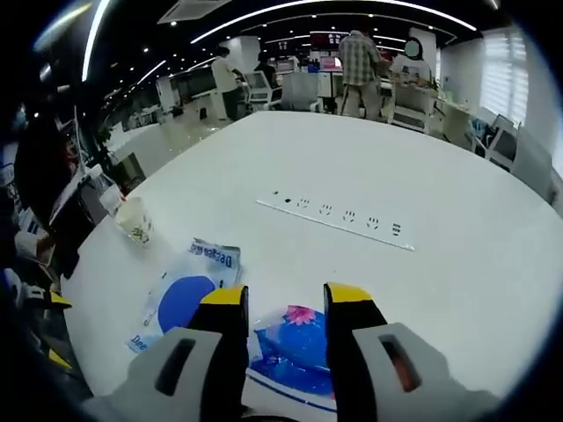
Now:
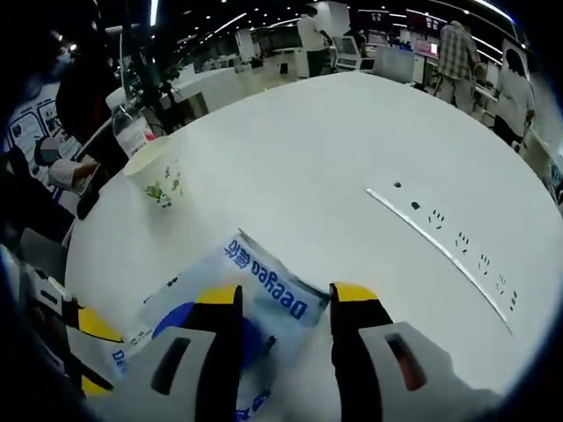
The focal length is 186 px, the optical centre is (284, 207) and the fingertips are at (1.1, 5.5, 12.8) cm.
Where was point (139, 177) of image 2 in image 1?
[129, 222]
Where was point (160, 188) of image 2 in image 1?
[142, 228]
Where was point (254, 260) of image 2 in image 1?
[201, 249]
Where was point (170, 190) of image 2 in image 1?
[147, 229]
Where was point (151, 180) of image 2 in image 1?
[136, 224]
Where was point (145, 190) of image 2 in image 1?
[132, 231]
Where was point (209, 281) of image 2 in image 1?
[183, 267]
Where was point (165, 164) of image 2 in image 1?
[143, 213]
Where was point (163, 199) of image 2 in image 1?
[143, 236]
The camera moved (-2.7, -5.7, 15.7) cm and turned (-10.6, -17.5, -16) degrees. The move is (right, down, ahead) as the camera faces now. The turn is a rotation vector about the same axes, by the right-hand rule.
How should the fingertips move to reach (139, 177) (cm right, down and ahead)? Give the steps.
Same point in image 1: (129, 222)
Lens distortion: too large to triangulate
Depth: about 15.3 cm
Right of the camera: about -15.7 cm
Down from the camera: about -3.2 cm
From the fingertips = (right, down, depth) - fingertips = (-15.7, -3.2, 15.3) - (1.1, 5.5, 12.8) = (-16.8, -8.7, 2.5) cm
Would the fingertips close on that exact spot? no
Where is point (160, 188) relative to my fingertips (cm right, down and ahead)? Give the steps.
Same point in image 1: (142, 228)
Lens distortion: too large to triangulate
Depth: about 17.7 cm
Right of the camera: about -14.2 cm
Down from the camera: about -2.1 cm
From the fingertips = (right, down, depth) - fingertips = (-14.2, -2.1, 17.7) - (1.1, 5.5, 12.8) = (-15.3, -7.6, 4.9) cm
Would the fingertips close on that exact spot? no
